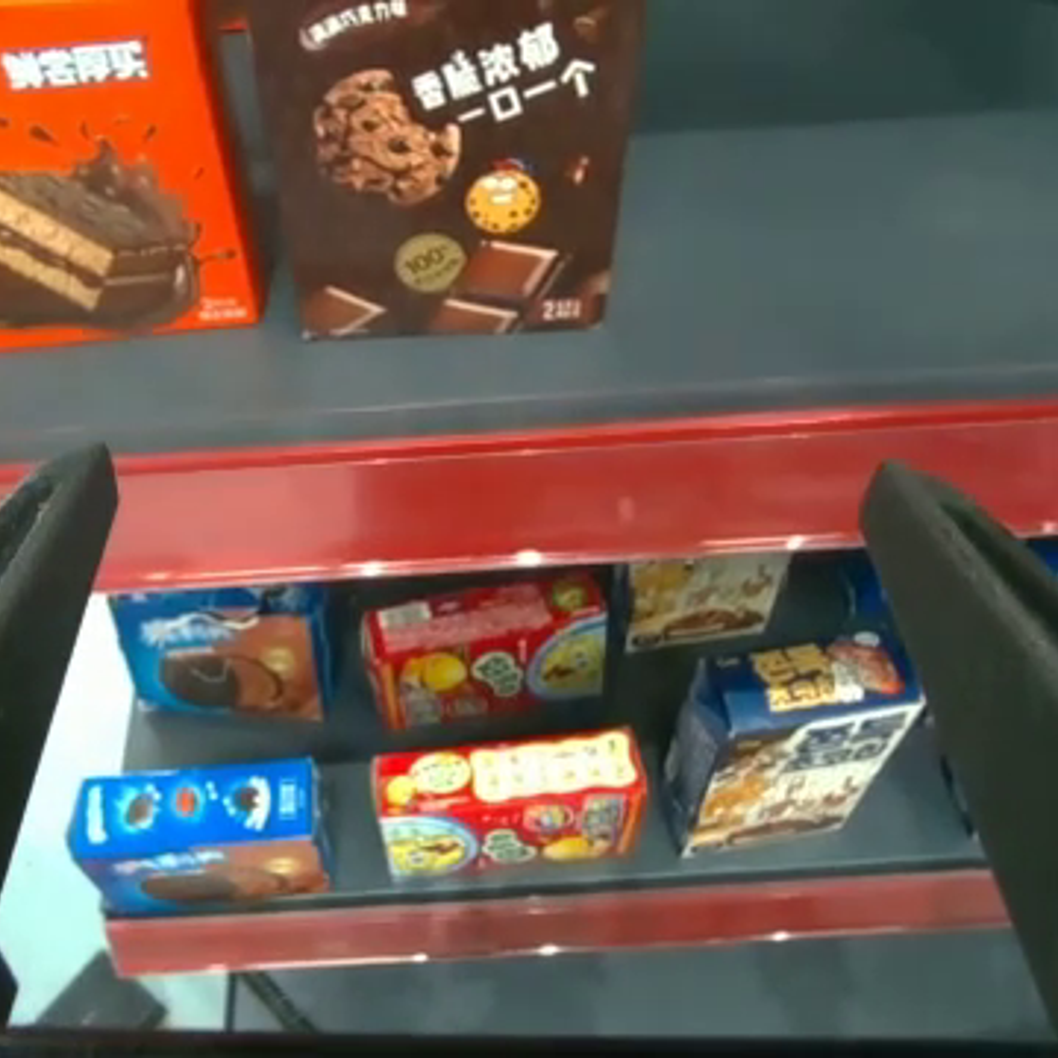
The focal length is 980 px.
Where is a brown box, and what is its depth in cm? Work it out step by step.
Position in the image: (448, 104)
Edge pixels: (277, 168), (621, 168)
Size in pixels = 621 - 277 = 344 px
True size ≈ 8.2 cm
Depth = focal length · true size / size in pixels = 980 · 8.2 / 344 = 23.4 cm
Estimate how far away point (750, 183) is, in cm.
31.4
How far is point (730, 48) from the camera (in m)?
0.37
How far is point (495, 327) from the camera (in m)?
0.27
